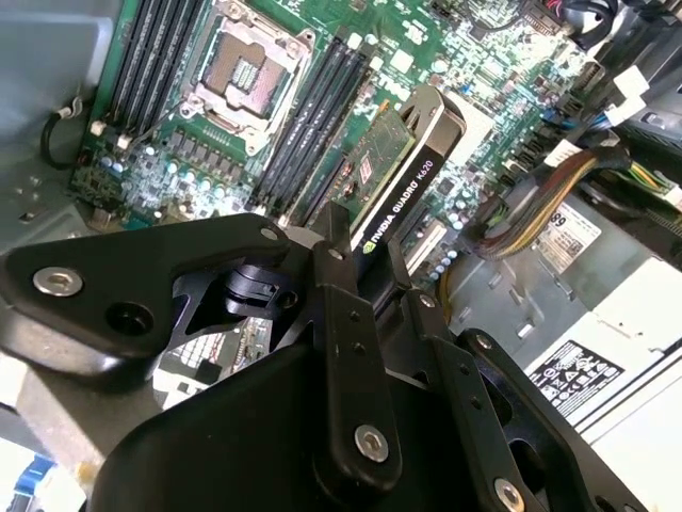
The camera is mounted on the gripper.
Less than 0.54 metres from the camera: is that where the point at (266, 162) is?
Yep.
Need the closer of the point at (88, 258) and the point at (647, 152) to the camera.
The point at (88, 258).
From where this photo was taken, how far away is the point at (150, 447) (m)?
0.055 metres.
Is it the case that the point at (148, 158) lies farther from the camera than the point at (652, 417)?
Nope.
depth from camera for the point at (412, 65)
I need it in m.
0.310 metres.
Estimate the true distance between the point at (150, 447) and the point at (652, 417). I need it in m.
0.698 metres.
